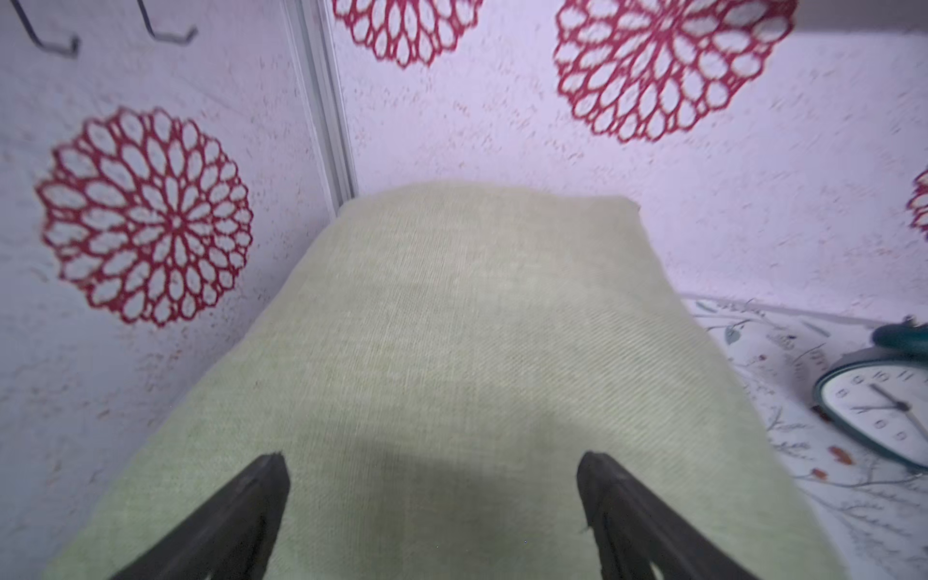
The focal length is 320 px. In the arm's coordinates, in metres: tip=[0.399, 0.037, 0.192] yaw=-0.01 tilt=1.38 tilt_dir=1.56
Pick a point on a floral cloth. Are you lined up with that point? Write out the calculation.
Floral cloth: at (784, 359)
Spot straight below the gripper: (445, 545)
Error right in the picture ≈ 0.348 m
Error up in the picture ≈ 0.172 m
Picture right, in the arm's axes = (cos(yaw), sin(yaw)) = (cos(-0.01), sin(-0.01)) = (1.000, -0.010)
Picture up, in the arm's axes = (-sin(yaw), cos(yaw)) = (0.010, 1.000)
Move = error right * picture right + error up * picture up = 0.348 * (1.000, -0.010) + 0.172 * (0.010, 1.000) = (0.350, 0.169) m
New position = tip + move = (0.399, 0.037) + (0.350, 0.169) = (0.749, 0.206) m
Length of the move = sqrt(0.350^2 + 0.169^2) = 0.389 m
Lined up (within 0.02 m)? 0.389 >= 0.02, so no
